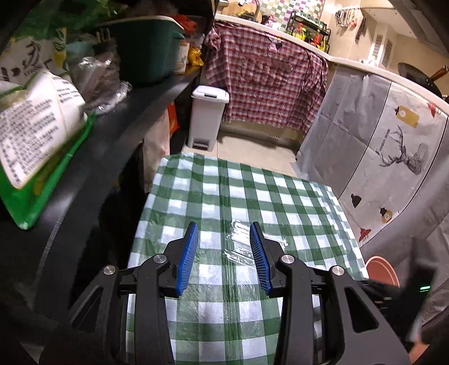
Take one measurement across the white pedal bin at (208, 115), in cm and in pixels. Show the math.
Physical span ≈ 16.7 cm
Edges: (190, 115), (221, 121)
Span in the image = √((221 − 190)² + (121 − 115)²) = 32 px
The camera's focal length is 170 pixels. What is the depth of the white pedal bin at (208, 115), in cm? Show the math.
Depth = focal length × physical span / span in the image = 170 × 16.7 / 32 = 88.7 cm
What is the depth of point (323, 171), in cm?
88.3
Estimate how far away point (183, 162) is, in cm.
37.8
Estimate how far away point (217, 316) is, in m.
0.174
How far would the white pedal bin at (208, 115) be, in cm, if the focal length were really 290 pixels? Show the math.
Depth = focal length × physical span / span in the image = 290 × 16.7 / 32 = 151.3 cm
